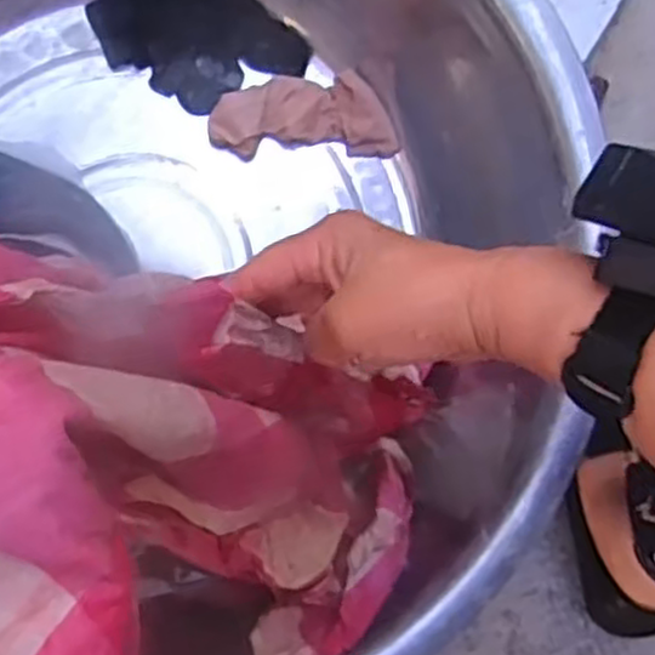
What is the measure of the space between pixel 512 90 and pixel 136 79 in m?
0.312

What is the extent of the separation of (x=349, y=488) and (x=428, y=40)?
35.3 centimetres

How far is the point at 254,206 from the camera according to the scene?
733mm

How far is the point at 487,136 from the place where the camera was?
2.189 feet

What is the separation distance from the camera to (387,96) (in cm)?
71.9

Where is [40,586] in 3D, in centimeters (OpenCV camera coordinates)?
(-8.4, 7.6, 24.1)

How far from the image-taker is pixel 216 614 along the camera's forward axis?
777 millimetres

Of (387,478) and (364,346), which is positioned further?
(387,478)

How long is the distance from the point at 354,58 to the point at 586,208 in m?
0.437

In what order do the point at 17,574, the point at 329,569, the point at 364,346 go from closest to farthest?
the point at 17,574 → the point at 364,346 → the point at 329,569

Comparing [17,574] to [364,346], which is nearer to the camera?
[17,574]

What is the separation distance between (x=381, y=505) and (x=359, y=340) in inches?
9.25

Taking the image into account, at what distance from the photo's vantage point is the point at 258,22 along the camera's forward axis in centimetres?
72.2

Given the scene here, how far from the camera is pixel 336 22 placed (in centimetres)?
70.6

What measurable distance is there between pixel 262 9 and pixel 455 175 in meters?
0.216

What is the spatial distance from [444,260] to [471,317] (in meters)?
0.026

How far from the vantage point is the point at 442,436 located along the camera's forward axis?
724mm

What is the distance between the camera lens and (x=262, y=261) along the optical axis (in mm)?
391

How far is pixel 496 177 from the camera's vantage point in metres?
0.677

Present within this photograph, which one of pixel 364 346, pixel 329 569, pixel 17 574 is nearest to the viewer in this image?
pixel 17 574

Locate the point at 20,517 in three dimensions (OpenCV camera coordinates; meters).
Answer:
(-0.086, 0.053, 0.229)

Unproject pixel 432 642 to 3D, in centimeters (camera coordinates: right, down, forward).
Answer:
(6.5, 20.3, 56.4)

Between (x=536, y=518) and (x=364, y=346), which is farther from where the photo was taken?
(x=536, y=518)
